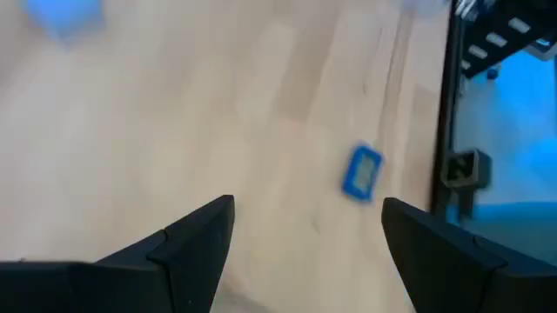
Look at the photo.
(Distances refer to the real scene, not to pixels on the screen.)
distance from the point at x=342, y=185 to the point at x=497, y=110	193.4 centimetres.
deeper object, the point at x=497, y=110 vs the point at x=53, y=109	The point at x=497, y=110.
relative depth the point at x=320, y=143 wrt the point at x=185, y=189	6.0 centimetres.
